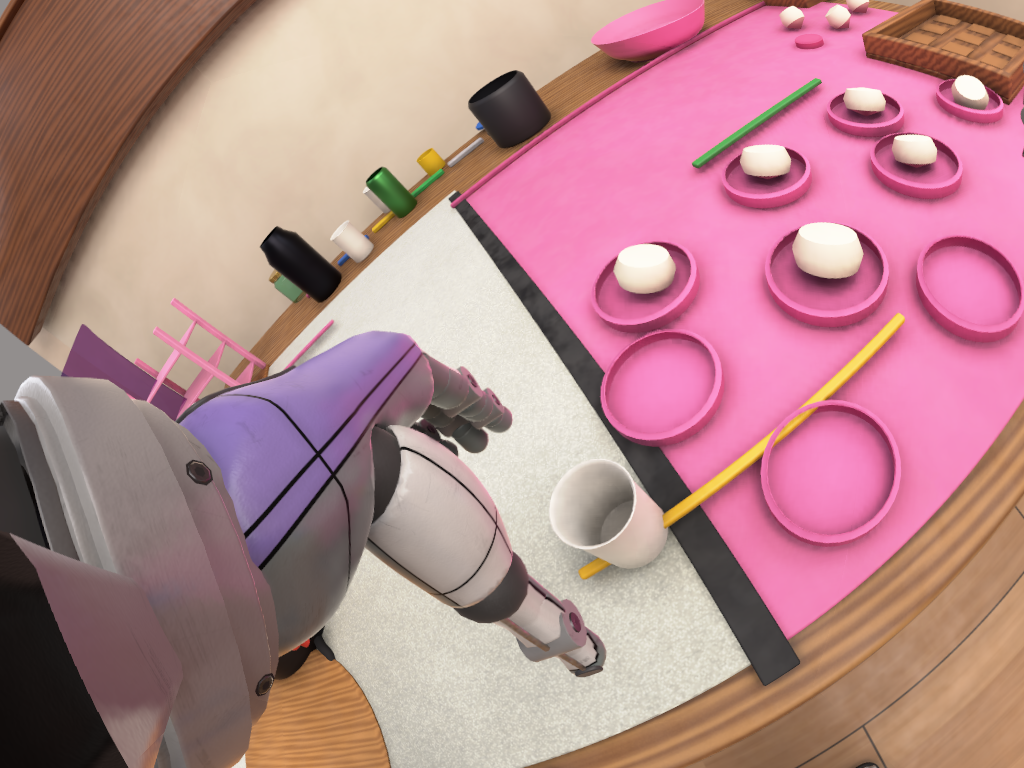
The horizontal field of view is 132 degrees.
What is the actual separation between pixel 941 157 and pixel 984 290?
21.4 centimetres

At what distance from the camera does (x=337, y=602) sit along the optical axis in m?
0.067

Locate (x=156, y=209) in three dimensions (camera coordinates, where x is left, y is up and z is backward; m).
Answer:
(1.167, 0.573, -1.055)

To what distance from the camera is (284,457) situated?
0.062 meters

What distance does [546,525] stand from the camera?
39.2 cm

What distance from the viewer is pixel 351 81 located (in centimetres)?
106.3

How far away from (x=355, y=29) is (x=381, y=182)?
0.552m

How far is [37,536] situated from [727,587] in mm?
345

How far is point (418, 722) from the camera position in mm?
340

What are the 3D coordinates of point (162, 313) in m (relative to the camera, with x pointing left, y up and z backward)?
(1.285, 0.259, -1.272)

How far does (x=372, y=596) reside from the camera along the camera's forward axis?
46.1 cm

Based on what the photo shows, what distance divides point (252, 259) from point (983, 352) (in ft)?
5.641

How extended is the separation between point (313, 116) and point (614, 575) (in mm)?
1410

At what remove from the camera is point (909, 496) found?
0.727ft

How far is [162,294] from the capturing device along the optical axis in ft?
4.043

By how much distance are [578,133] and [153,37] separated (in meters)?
1.182

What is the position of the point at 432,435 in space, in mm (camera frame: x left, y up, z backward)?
(38, -25, -210)

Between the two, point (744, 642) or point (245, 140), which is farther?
point (245, 140)

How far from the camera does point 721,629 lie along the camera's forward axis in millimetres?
260

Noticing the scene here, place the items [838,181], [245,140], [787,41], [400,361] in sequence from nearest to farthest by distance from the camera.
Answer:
[400,361] → [838,181] → [787,41] → [245,140]

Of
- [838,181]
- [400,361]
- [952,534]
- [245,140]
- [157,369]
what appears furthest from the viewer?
[157,369]

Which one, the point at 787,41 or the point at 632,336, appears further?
the point at 787,41
